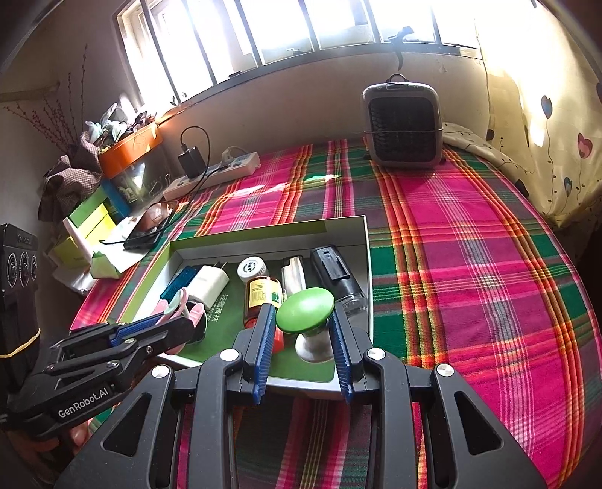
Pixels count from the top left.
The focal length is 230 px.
Prompt: Does the green knob located at (304, 309) lie beyond 0.21 m of the camera?
Response: no

Prompt: Tell me how far into the scene the point at (182, 85) sits, measured from the camera.
Response: The camera sees the point at (182, 85) at a depth of 0.476 m.

Prompt: Which of the point at (345, 123) and the point at (140, 227) is at the front, depth-wise?
Response: From the camera's viewpoint, the closer of the point at (345, 123) and the point at (140, 227) is the point at (140, 227).

Prompt: I'd like to know which is nearer the camera: the point at (111, 322) or the point at (139, 259).
Response: Measured from the camera, the closer of the point at (111, 322) and the point at (139, 259) is the point at (111, 322).

